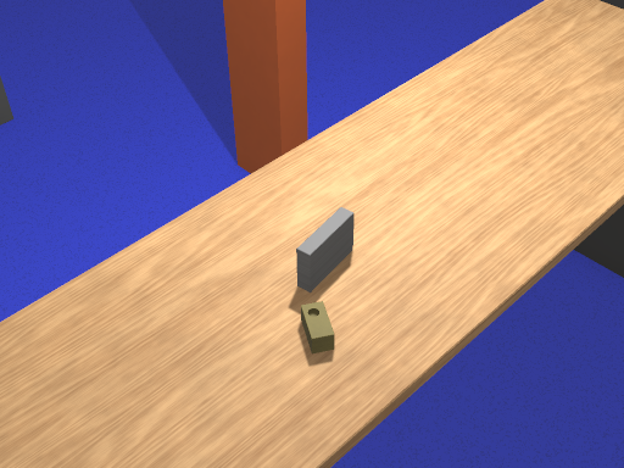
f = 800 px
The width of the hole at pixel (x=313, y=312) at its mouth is 1.7 cm.
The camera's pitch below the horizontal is 43°.
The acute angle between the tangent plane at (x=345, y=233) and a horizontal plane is 90°.
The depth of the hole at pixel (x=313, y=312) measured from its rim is 0.8 cm.
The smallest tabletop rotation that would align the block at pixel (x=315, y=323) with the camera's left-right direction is 76°.
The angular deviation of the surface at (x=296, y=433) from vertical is 90°.
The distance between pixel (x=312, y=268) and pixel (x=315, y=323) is 9.8 cm.
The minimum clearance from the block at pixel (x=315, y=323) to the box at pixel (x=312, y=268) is 5.0 cm.
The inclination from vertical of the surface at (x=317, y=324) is 90°.
